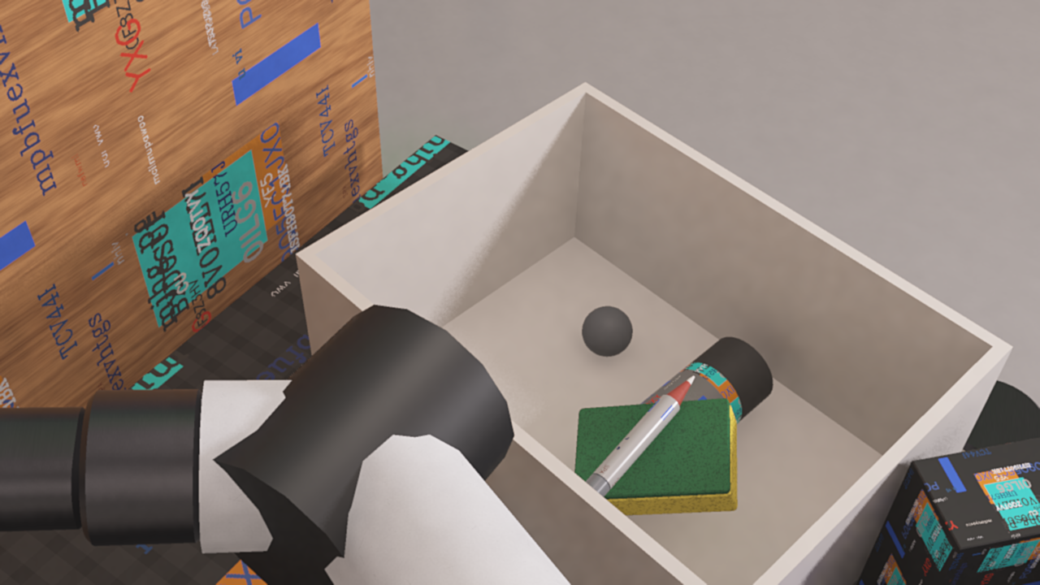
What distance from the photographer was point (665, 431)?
83.5cm

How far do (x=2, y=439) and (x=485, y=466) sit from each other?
0.696 feet

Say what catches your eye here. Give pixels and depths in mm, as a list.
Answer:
- sponge (670, 461): 821 mm

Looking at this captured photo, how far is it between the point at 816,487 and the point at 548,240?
324 millimetres

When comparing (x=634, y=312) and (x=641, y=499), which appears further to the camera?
(x=634, y=312)

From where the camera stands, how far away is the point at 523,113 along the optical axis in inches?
96.15

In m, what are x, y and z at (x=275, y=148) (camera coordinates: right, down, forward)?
(-0.235, -0.139, 1.150)

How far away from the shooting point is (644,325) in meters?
1.039

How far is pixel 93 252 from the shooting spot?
100.5cm

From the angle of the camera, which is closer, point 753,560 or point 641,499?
point 641,499

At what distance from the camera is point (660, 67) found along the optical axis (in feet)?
8.407

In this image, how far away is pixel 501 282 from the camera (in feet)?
3.487

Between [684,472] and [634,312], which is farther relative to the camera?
[634,312]

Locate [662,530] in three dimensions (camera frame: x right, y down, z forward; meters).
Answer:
(0.107, 0.178, 0.897)

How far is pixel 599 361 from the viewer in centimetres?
100.9

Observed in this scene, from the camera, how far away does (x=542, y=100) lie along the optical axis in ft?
8.115

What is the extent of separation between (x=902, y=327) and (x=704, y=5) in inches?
78.47

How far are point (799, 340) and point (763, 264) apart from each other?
0.227 feet
